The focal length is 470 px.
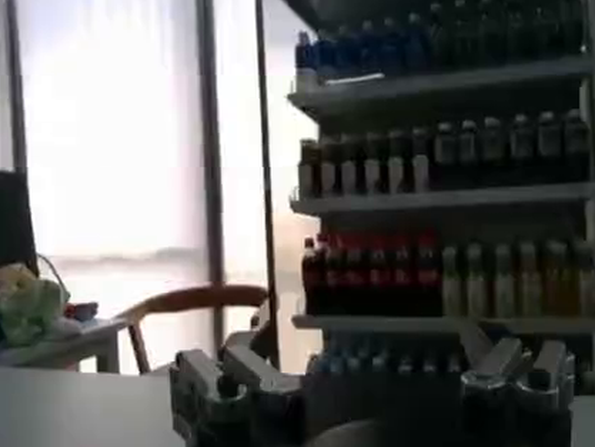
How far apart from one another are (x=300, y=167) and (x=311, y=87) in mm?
260

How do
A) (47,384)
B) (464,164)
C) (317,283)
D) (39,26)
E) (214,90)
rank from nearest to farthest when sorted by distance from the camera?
(47,384), (464,164), (317,283), (214,90), (39,26)

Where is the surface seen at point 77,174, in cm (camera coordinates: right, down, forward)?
(-112.9, -24.9, 261.0)

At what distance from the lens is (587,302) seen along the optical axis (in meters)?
1.15

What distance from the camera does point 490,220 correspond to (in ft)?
5.14

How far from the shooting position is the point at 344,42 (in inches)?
58.51

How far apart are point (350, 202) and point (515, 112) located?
608 millimetres

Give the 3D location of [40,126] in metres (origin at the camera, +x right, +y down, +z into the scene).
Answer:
(-1.352, -0.513, 2.696)

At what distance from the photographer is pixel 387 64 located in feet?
4.72

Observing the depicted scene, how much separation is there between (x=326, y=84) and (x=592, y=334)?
1120 millimetres

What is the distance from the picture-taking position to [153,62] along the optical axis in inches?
95.56

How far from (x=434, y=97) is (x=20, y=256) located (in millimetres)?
1270

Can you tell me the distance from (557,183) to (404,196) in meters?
0.42

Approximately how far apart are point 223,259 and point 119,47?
1.19m

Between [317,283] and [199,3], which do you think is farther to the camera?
[199,3]

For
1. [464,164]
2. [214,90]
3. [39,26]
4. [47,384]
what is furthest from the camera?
[39,26]

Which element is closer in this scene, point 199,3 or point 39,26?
point 199,3

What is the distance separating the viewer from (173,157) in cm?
239.4

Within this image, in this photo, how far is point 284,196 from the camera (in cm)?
213.9

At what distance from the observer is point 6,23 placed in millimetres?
2768

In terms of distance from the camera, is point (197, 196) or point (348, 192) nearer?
point (348, 192)

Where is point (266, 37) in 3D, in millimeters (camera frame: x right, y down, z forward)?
(-89, -554, 1447)

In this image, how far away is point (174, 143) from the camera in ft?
7.84
